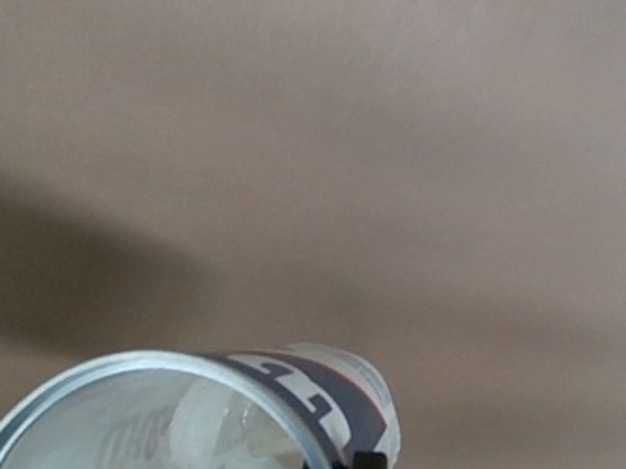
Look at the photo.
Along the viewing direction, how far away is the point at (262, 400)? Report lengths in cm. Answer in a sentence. The distance between the lens and the point at (262, 400) is 14.6 centimeters.
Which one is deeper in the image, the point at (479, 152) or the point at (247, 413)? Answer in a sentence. Comparing the point at (479, 152) and the point at (247, 413), the more distant object is the point at (479, 152).
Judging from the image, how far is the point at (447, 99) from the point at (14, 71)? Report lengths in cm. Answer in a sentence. The straight-line distance between the point at (447, 99) and the point at (14, 71) is 23.7 centimeters.
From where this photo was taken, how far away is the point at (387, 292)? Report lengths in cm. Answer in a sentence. The point at (387, 292) sits 48.2 centimeters from the camera.
